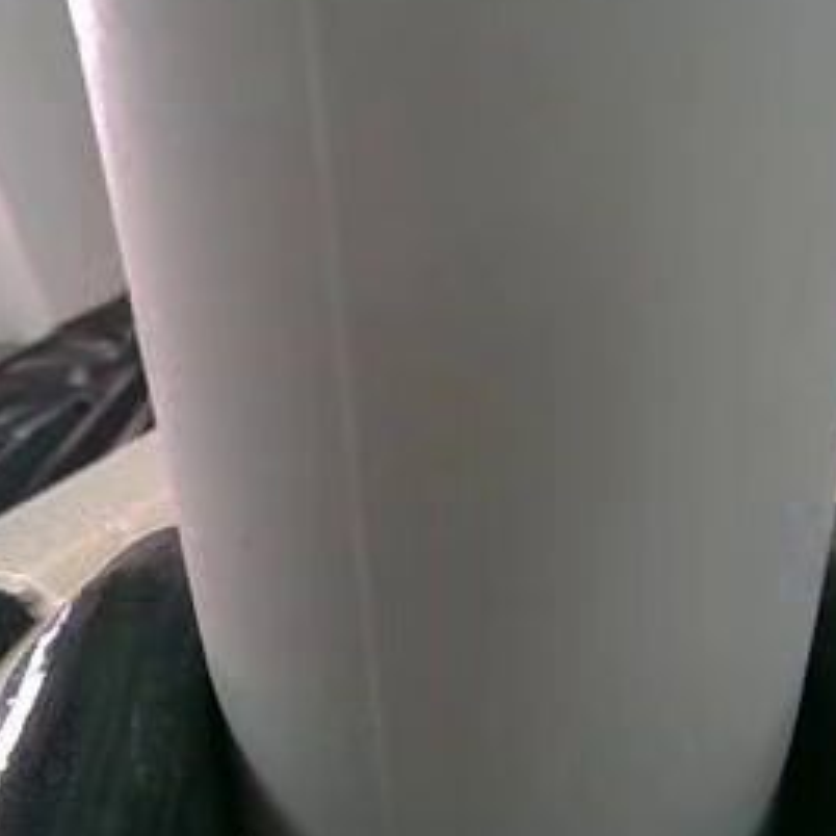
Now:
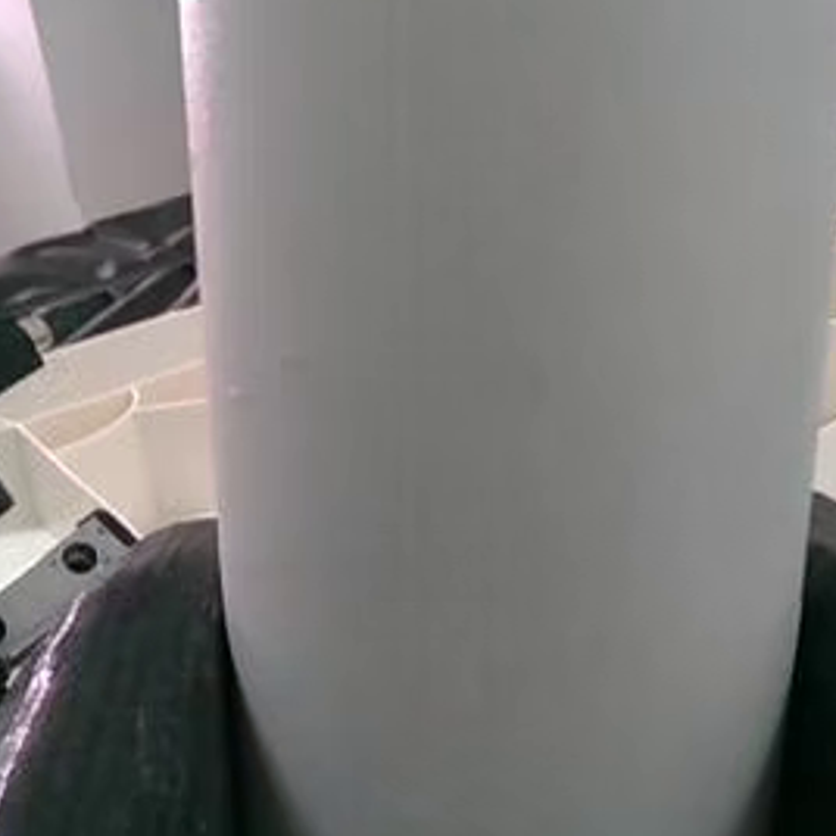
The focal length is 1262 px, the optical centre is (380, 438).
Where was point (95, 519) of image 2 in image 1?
hidden
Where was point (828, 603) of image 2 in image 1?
on the gripper
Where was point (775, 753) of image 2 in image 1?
on the gripper
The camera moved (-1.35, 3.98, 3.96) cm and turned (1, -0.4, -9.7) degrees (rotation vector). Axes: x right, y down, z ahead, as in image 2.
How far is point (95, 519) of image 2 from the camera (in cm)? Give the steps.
Same point in image 1: hidden, so can't triangulate
Depth ≈ 23.3 cm
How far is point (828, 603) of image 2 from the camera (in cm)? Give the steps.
Same point in image 1: it moves with the camera, so can't triangulate
Depth ≈ 7.1 cm
